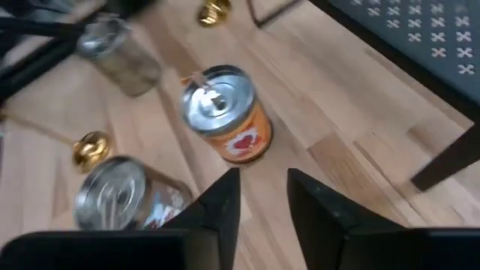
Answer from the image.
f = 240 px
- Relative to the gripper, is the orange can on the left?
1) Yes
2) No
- 1
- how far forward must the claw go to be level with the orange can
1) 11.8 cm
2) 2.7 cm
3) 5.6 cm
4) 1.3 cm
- 1
